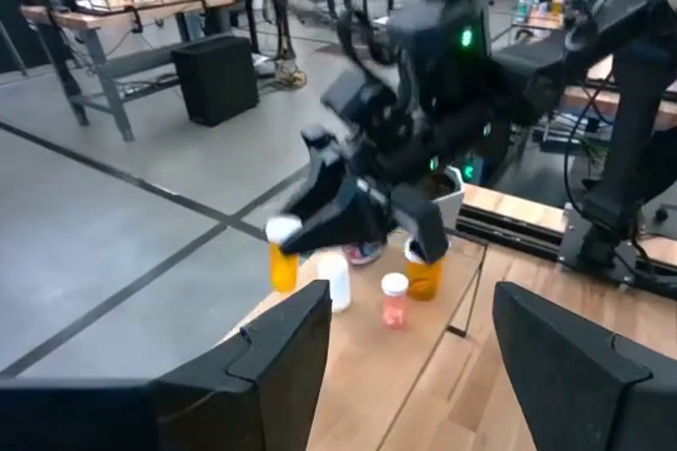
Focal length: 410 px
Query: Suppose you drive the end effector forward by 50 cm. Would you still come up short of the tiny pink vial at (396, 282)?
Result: no
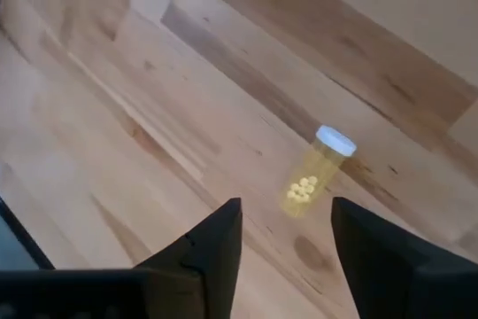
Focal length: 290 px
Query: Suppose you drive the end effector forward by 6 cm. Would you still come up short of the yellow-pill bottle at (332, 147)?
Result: yes
